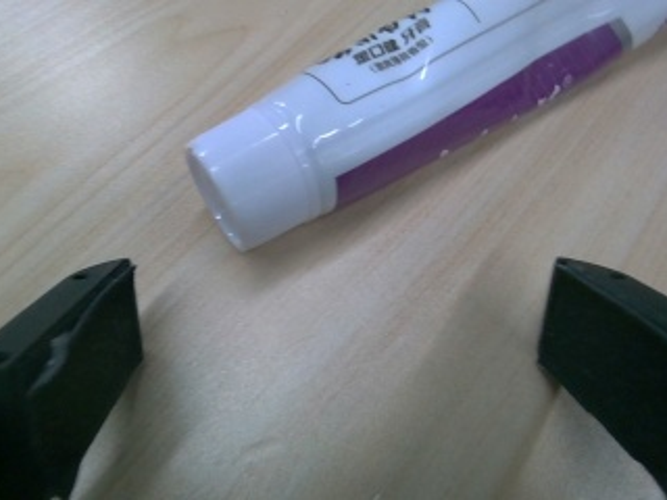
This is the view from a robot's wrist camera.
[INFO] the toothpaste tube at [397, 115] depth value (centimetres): 10.0
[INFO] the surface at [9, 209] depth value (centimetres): 11.7
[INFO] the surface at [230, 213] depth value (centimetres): 9.0
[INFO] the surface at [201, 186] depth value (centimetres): 9.9
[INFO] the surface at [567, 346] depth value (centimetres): 8.7
